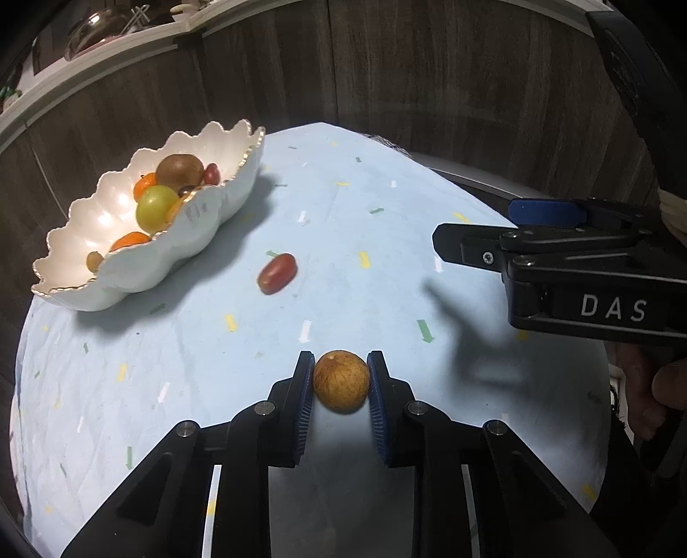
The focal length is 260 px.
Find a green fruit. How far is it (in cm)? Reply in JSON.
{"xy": [157, 207], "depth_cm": 18.7}
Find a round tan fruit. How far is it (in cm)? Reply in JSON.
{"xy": [341, 381], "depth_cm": 10.0}
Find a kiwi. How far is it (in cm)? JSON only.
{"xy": [179, 172], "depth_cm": 23.0}
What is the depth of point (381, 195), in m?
0.225
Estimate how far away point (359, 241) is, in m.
0.188
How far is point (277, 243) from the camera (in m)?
0.197
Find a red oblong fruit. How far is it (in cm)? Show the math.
Pixel: (278, 267)
Endpoints: (261, 291), (294, 257)
Size in the image = sqrt((294 - 261)^2 + (291 - 257)^2) = 47 px
Actual size ≈ 3.1 cm
Distance from the camera = focal length * actual size / size in the image = 260 * 3.1 / 47 = 17.1 cm
